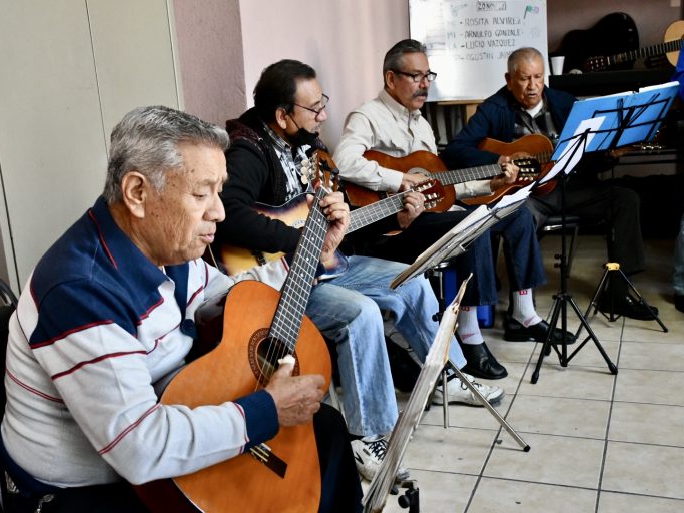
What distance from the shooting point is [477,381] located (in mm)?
2945

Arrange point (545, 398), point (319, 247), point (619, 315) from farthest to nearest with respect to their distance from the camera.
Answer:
point (619, 315)
point (545, 398)
point (319, 247)

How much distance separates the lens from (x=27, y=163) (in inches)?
81.1

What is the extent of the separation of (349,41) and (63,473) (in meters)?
3.21

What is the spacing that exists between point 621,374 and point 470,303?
0.64m

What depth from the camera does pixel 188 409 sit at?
4.10 feet

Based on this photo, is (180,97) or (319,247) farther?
(180,97)

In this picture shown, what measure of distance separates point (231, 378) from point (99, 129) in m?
1.25

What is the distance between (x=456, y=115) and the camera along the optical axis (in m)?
5.19

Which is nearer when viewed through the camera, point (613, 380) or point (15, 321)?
point (15, 321)

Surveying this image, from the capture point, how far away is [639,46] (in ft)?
19.3

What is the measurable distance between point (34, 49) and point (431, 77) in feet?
6.62

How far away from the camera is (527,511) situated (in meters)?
2.02

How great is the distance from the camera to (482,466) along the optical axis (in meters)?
2.29

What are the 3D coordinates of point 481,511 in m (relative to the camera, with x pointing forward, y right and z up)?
(2.04, 0.37, -0.68)

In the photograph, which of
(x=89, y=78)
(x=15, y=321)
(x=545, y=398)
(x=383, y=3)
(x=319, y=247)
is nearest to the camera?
(x=15, y=321)

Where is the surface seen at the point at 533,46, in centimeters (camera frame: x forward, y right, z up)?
(479, 121, 133)

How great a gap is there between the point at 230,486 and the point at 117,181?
21.9 inches

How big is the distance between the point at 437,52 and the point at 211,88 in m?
2.28

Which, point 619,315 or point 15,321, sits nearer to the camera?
point 15,321

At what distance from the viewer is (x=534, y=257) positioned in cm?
333

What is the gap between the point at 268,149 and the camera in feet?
7.93

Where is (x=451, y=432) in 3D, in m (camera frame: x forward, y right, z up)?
(2.53, 0.36, -0.59)
